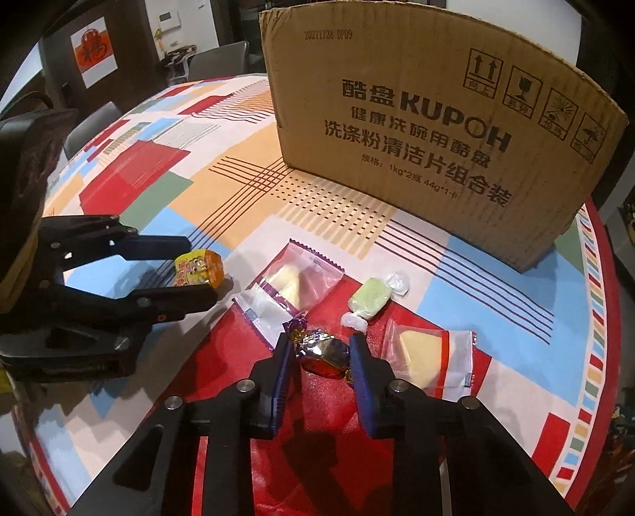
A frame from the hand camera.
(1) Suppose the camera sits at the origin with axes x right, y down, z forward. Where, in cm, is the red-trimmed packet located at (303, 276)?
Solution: (-1.1, 0.2, 14.6)
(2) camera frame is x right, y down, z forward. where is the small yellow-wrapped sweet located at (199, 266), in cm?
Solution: (-7.7, -0.4, 14.1)
